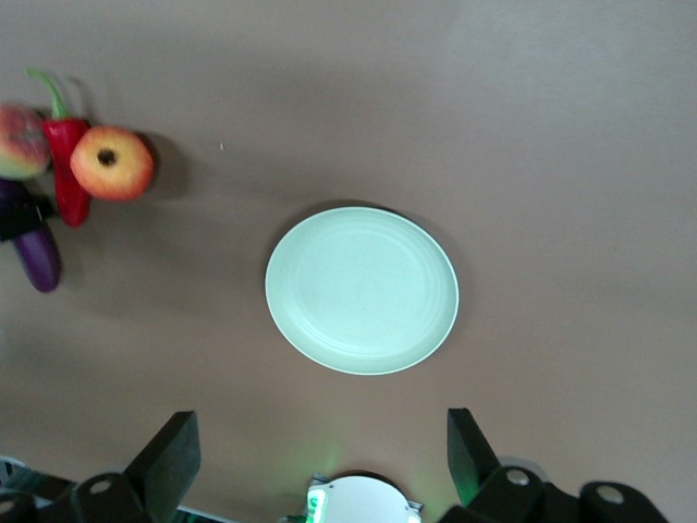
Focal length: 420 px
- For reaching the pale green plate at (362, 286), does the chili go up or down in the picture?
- Down
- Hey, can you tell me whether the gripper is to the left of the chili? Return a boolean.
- False
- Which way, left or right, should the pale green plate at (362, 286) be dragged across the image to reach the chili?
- Left
